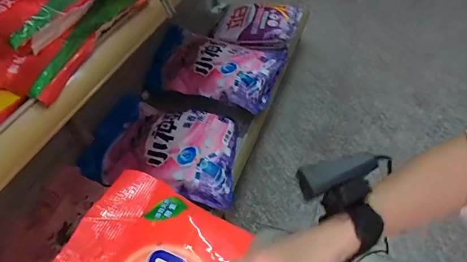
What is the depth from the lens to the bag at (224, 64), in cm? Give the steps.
Edge pixels: (153, 56), (274, 83)
Physical span across the line of sight ~ 37.6 cm
Apparent span = sqrt((274 - 153)**2 + (83 - 56)**2) = 124 px
Focal length ~ 350 px
Distance from the camera = focal length * physical span / apparent span = 350 * 37.6 / 124 = 106.1 cm
